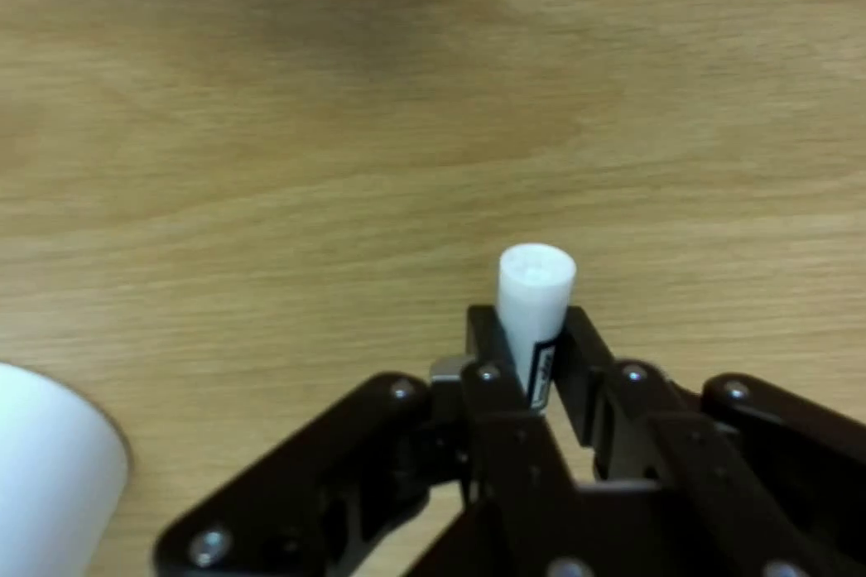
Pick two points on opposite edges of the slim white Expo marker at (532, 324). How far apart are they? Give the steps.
True size ≈ 1.6 cm
Endpoints: (498, 317), (560, 331)
Apparent size = √((560 - 498)² + (331 - 317)²) = 64 px
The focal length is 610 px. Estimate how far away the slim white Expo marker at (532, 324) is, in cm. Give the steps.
Depth = focal length · true size / apparent size = 610 · 1.6 / 64 = 15.2 cm
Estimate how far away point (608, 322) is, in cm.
20.5
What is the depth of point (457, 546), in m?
0.085
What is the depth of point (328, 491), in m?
0.094
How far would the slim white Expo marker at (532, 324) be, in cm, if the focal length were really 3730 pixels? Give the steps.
Depth = focal length · true size / apparent size = 3730 · 1.6 / 64 = 93.2 cm
